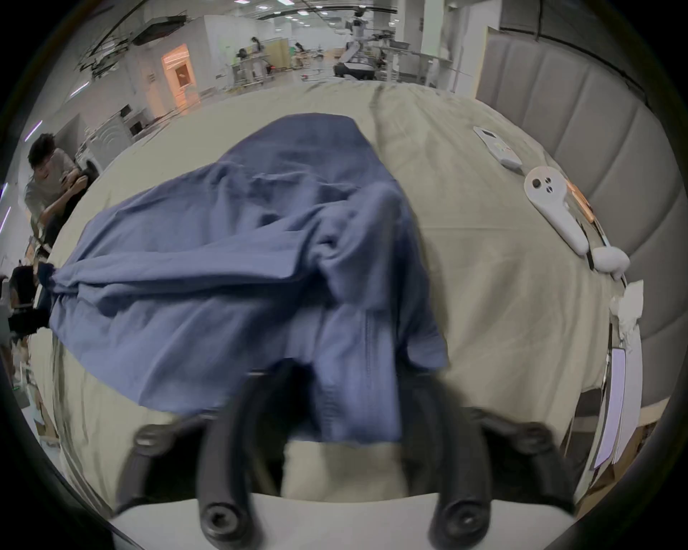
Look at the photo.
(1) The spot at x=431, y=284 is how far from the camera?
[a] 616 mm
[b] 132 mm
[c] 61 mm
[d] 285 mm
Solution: [b] 132 mm
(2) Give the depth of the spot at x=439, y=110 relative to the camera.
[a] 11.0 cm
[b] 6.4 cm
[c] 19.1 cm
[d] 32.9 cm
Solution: [d] 32.9 cm
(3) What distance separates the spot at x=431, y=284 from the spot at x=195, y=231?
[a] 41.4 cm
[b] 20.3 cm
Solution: [b] 20.3 cm
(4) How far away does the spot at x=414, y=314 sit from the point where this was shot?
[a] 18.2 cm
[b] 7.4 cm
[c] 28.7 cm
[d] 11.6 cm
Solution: [d] 11.6 cm
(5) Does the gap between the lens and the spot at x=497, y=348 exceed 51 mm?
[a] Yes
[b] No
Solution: [a] Yes
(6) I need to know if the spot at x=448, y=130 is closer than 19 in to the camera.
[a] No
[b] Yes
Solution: [b] Yes
